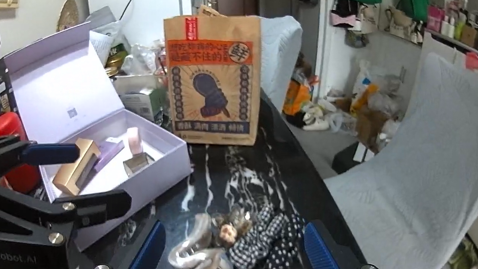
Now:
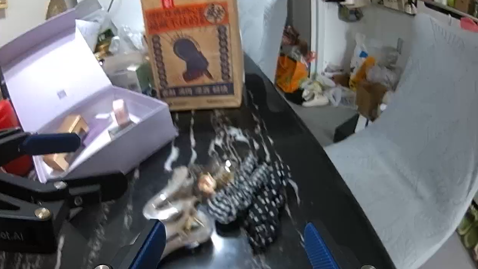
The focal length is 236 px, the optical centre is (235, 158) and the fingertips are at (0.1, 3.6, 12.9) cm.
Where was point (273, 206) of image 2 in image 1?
[289, 257]
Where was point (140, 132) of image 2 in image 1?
[157, 169]
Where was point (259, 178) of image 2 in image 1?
[275, 228]
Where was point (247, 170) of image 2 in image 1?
[264, 219]
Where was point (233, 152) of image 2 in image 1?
[249, 196]
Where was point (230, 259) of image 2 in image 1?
out of view
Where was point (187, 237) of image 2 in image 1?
out of view
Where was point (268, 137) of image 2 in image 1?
[282, 183]
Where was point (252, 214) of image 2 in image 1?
[270, 264]
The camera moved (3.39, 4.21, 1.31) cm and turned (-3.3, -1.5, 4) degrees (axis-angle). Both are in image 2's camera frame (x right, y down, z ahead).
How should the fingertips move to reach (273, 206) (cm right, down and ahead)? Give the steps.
In image 1: (289, 257)
Lens distortion: too large to triangulate
Estimated depth ≈ 22.7 cm
Right of the camera ≈ 3.8 cm
Down from the camera ≈ 4.7 cm
Offset = (right, down, depth) − fingertips = (3.8, 4.7, 22.7) − (0.1, 3.6, 12.9) = (3.7, 1.1, 9.8) cm
Between the fingers? no
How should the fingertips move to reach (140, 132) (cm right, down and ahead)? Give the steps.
In image 1: (157, 169)
Lens distortion: too large to triangulate
Estimated depth ≈ 31.3 cm
Right of the camera ≈ -13.5 cm
Down from the camera ≈ -3.8 cm
Offset = (right, down, depth) − fingertips = (-13.5, -3.8, 31.3) − (0.1, 3.6, 12.9) = (-13.6, -7.4, 18.4) cm
Between the fingers? no
